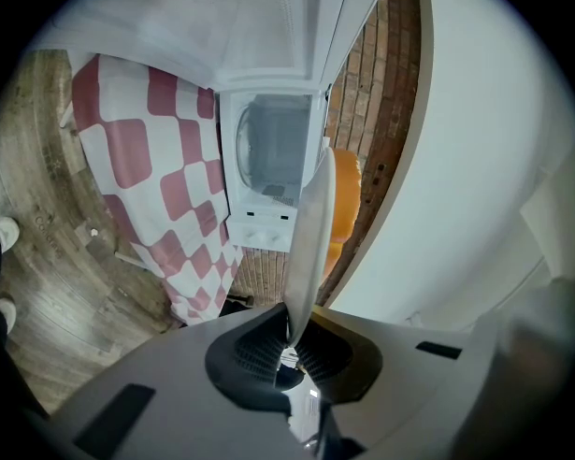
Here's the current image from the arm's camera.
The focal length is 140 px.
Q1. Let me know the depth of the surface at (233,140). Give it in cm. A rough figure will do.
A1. 31 centimetres.

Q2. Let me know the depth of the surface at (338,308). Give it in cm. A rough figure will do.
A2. 126 centimetres.

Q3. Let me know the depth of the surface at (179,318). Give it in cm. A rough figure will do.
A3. 25 centimetres.

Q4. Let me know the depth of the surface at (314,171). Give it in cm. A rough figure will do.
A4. 33 centimetres.

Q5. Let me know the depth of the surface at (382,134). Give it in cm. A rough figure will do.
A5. 52 centimetres.

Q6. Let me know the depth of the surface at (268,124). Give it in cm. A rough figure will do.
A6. 46 centimetres.

